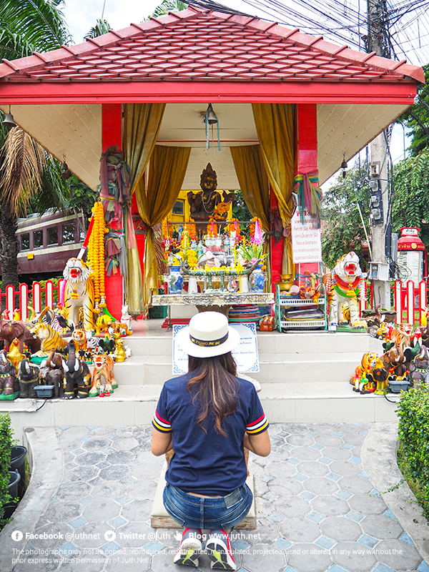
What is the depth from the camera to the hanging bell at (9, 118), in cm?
551.2
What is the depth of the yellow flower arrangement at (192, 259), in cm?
621.9
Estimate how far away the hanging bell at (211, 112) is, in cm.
586.5
